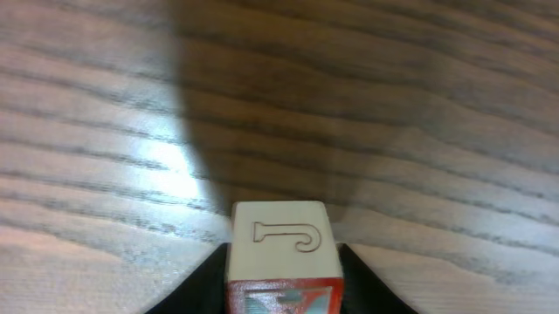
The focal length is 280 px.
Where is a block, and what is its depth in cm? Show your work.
Location: (284, 269)
Opposite edges: (228, 257), (338, 257)
Size in pixels = 338 - 228 = 110 px
Actual size ~ 3.0 cm
Depth = focal length * actual size / size in pixels = 280 * 3.0 / 110 = 7.6 cm
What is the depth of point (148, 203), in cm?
9.4
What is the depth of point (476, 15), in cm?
7.0
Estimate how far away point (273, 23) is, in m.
0.069
